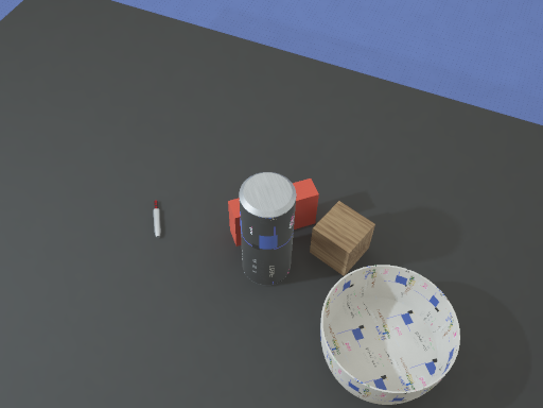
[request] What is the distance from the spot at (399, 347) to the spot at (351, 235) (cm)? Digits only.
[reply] 12.3
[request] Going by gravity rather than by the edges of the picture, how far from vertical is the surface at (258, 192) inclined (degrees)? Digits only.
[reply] 90
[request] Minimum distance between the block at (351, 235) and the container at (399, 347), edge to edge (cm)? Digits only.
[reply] 2.4
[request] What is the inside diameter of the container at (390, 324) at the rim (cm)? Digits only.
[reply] 12.6
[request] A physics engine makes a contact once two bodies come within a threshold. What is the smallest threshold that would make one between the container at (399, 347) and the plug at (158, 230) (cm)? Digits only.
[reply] 20.7
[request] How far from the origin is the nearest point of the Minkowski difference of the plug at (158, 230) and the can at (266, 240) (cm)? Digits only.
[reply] 9.8
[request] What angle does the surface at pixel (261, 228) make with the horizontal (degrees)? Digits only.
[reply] 90
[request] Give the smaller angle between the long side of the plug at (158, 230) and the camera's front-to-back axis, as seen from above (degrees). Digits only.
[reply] 11
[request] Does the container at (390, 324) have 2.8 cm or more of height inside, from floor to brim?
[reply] Yes.
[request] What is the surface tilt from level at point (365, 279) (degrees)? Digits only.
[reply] 84
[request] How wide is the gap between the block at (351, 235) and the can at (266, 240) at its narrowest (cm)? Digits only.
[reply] 2.5
